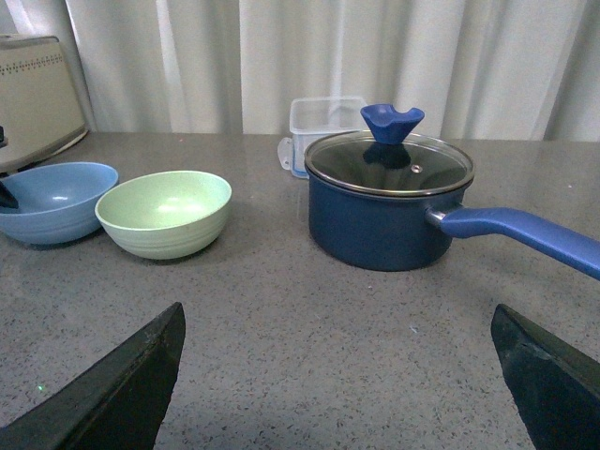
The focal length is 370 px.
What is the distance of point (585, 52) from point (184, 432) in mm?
873

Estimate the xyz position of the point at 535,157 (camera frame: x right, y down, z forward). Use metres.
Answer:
(0.418, -0.129, 0.657)

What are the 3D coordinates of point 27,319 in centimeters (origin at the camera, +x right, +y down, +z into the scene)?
(-23.3, 7.7, 31.6)

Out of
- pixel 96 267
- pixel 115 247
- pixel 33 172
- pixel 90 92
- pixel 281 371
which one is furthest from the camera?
pixel 90 92

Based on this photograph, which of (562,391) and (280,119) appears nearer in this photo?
(562,391)

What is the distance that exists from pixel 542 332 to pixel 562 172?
64.0 centimetres

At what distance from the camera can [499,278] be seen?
0.36 meters

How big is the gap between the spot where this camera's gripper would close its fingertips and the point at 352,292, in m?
0.25

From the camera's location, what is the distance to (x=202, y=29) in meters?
0.66

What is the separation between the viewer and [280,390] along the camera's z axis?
0.25m

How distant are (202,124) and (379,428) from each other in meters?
0.67

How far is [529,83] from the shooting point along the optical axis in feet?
2.25

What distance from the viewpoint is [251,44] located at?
2.204 feet

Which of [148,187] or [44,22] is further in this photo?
[44,22]

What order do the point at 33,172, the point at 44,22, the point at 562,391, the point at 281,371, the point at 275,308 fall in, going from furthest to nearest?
the point at 44,22, the point at 33,172, the point at 275,308, the point at 281,371, the point at 562,391

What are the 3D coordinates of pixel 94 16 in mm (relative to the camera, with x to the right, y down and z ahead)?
(-363, -375, 650)

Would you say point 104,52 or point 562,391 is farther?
point 104,52

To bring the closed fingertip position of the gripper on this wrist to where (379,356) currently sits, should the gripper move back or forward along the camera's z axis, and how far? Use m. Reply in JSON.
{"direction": "forward", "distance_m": 0.178}

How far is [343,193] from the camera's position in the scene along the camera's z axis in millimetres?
337

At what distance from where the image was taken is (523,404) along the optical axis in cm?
8.7

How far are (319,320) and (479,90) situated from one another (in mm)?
635

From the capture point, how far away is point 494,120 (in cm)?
73.3

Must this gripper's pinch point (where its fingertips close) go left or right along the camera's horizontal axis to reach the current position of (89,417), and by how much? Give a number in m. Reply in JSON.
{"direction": "left", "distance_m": 0.043}

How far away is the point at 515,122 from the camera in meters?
0.73

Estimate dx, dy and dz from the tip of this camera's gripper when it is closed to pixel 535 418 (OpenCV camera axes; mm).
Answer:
(46, 20, -16)

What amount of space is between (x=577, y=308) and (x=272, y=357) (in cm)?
26.8

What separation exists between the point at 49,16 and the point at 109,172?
42.0 centimetres
